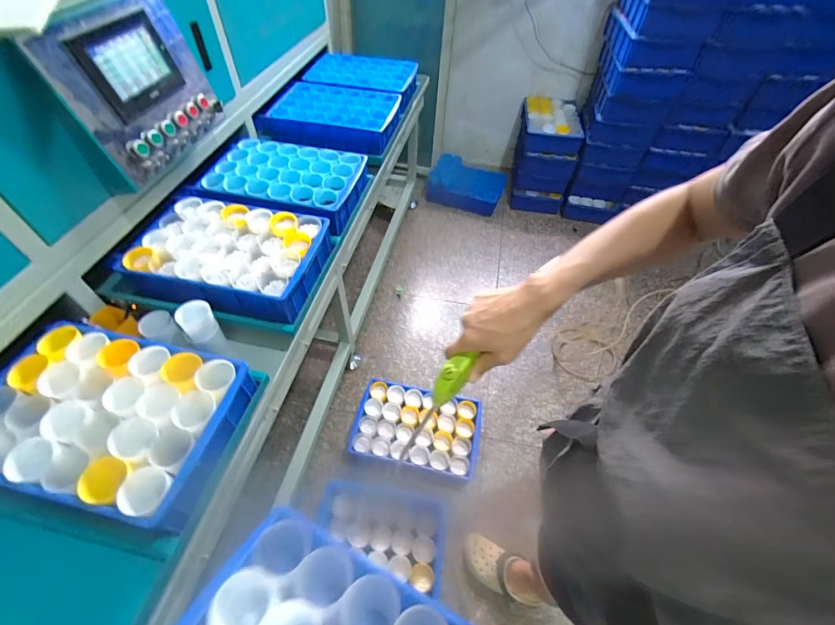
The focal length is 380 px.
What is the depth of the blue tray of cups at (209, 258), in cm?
89.9
